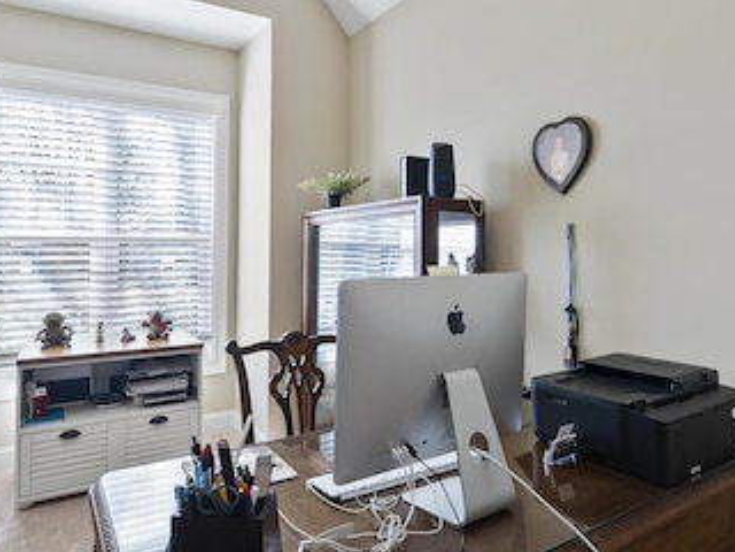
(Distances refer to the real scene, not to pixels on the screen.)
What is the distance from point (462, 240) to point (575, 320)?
0.58 metres

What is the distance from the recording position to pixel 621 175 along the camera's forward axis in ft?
6.31

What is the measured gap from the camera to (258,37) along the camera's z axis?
3.32 metres

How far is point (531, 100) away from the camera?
7.28ft

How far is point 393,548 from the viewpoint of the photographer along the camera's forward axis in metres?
0.98

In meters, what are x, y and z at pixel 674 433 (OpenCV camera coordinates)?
(0.66, 0.33, 1.23)

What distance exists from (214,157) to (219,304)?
102 centimetres

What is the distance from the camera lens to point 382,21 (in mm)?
3109

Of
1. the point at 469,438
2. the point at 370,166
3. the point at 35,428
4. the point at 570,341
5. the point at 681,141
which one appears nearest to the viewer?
the point at 469,438

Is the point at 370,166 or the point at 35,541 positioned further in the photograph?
the point at 370,166

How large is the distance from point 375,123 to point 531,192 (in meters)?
1.28

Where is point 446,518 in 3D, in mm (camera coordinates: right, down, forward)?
(146, 456, 1073)

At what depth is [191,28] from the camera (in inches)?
126

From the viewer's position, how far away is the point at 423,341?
107 cm

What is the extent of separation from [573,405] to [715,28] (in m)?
1.25

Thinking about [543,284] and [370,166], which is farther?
[370,166]

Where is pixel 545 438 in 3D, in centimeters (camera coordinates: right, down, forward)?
(46, 41, 146)

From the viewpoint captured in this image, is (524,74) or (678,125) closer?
(678,125)

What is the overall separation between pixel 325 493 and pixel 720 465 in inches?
37.0

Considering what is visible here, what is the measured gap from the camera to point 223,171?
11.9ft

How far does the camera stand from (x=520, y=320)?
4.13ft

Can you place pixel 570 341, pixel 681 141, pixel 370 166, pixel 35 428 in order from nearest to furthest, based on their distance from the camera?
pixel 681 141 < pixel 570 341 < pixel 35 428 < pixel 370 166

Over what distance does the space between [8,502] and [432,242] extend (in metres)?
2.47
